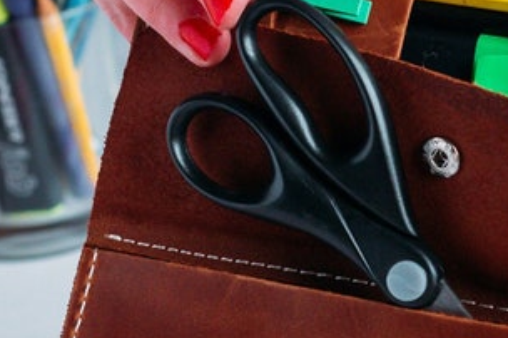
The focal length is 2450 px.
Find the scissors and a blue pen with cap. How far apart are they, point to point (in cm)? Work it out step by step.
Scissors: at (321, 168), depth ~ 63.8 cm
Blue pen with cap: at (24, 15), depth ~ 85.2 cm
Offset in the image plane ~ 13.1 cm
Depth offset = 85.2 - 63.8 = 21.4 cm
Total distance = sqrt(offset in the image plane**2 + depth offset**2) = sqrt(13.1**2 + 21.4**2) = 25.1 cm
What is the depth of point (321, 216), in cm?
64.2
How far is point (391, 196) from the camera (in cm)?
63.8
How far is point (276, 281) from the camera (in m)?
0.65
